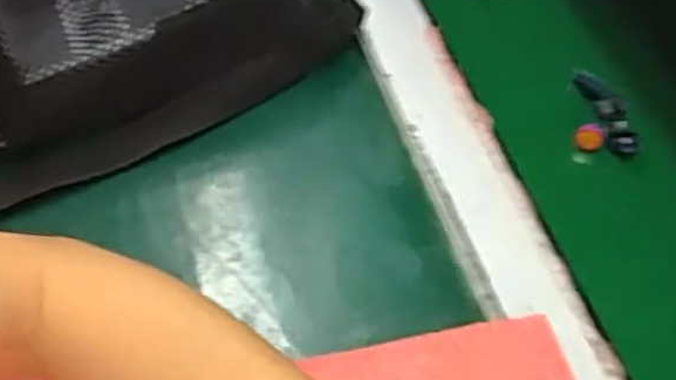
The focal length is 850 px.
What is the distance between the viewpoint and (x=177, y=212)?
411mm

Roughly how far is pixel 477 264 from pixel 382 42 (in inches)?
6.13

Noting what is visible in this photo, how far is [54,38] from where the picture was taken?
0.425 m

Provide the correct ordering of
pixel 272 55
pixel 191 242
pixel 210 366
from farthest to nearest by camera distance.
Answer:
1. pixel 272 55
2. pixel 191 242
3. pixel 210 366

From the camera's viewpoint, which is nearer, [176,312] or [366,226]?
[176,312]

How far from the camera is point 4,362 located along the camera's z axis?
1.053ft

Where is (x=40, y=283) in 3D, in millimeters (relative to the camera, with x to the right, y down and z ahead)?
(-112, 35, 312)

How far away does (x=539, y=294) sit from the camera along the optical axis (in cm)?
39.0

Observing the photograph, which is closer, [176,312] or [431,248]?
[176,312]

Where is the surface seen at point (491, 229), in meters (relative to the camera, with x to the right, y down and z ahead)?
(0.072, 0.018, 0.414)

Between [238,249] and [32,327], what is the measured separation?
0.383 ft

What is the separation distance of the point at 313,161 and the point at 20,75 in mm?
154

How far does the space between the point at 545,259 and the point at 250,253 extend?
0.137 m

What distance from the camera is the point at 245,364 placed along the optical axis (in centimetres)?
30.1

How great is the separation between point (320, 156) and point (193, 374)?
6.85 inches

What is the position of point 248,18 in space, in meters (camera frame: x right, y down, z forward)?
(-0.047, -0.091, 0.445)

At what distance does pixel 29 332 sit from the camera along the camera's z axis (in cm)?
31.1

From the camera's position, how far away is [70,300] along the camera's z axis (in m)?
0.311

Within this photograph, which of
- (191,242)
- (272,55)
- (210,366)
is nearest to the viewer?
(210,366)

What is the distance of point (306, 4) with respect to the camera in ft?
1.515

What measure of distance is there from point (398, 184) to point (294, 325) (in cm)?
9.5

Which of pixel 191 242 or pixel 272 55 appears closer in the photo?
pixel 191 242

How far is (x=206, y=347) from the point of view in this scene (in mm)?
304
